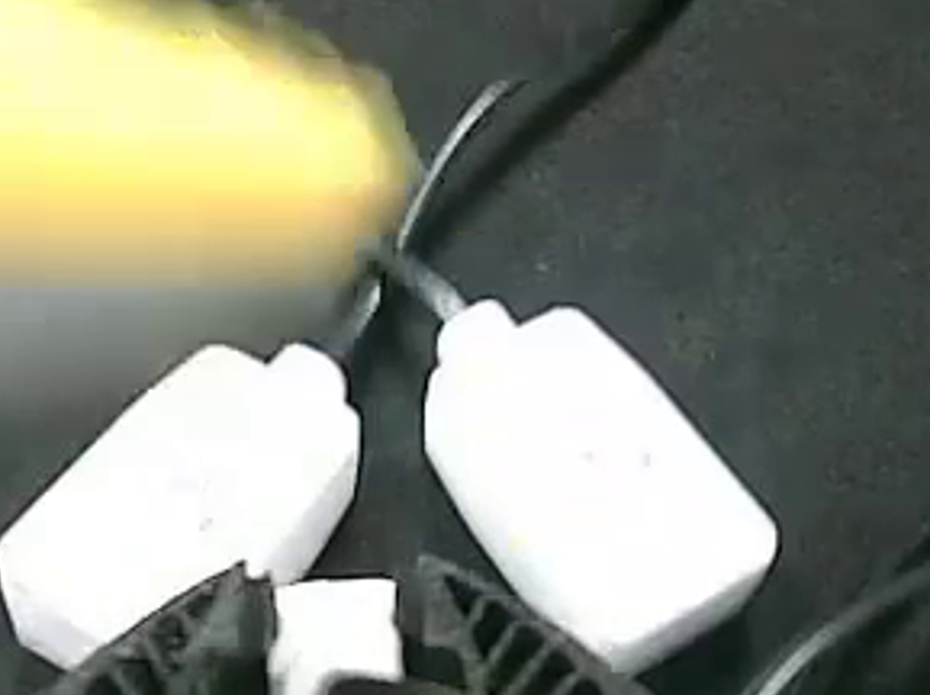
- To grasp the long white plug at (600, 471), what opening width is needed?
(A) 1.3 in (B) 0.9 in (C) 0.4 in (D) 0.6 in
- (A) 1.3 in
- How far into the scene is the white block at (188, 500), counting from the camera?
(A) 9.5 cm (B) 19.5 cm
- (B) 19.5 cm
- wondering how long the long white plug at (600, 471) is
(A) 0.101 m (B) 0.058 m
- (B) 0.058 m
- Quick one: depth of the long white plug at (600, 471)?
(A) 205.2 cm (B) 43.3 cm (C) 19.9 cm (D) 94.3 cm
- (C) 19.9 cm
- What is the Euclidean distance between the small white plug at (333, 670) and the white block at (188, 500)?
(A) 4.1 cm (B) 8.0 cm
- (B) 8.0 cm
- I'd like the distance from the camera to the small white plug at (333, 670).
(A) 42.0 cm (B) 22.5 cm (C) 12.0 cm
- (C) 12.0 cm
